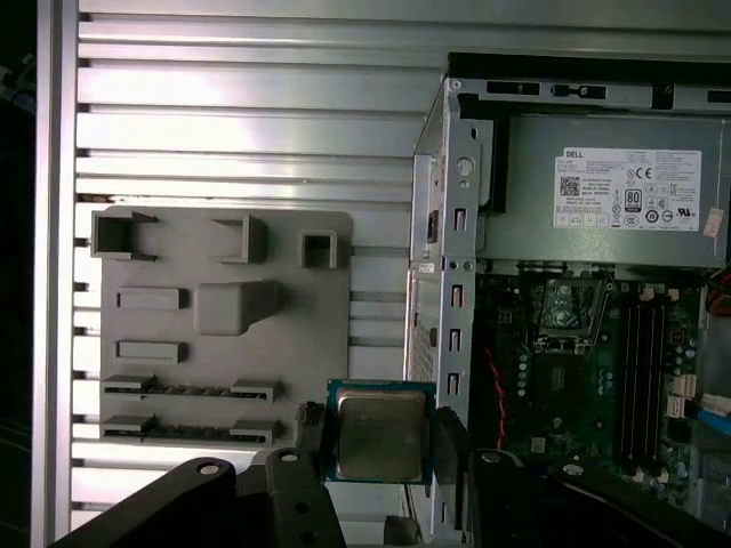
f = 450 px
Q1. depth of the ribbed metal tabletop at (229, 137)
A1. 39.8 centimeters

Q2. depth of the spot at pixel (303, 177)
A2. 39.8 centimeters

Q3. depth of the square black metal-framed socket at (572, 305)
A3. 37.7 centimeters

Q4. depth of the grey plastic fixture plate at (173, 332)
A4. 39.5 centimeters

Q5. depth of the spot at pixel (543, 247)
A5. 24.0 centimeters

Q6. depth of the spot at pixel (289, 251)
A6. 39.3 centimeters

